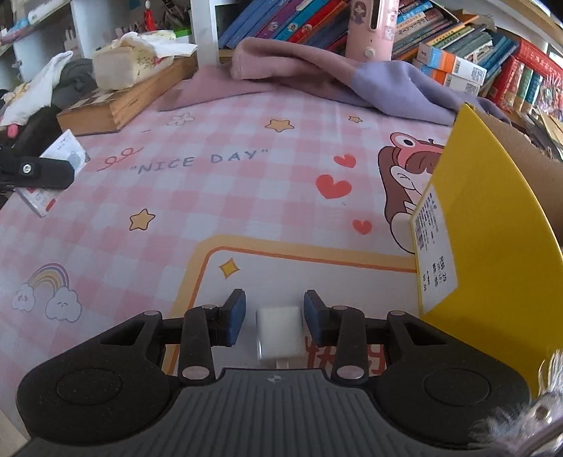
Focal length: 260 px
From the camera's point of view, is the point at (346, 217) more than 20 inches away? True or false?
false
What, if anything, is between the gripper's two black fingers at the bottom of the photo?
A small white block-like object is between the gripper's fingers.
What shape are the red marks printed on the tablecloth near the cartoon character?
They are heart-shaped.
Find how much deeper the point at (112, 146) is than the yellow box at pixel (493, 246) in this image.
8.0 inches
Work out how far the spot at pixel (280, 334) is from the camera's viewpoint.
5.0 inches
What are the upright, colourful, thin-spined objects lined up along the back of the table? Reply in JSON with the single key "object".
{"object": "books"}
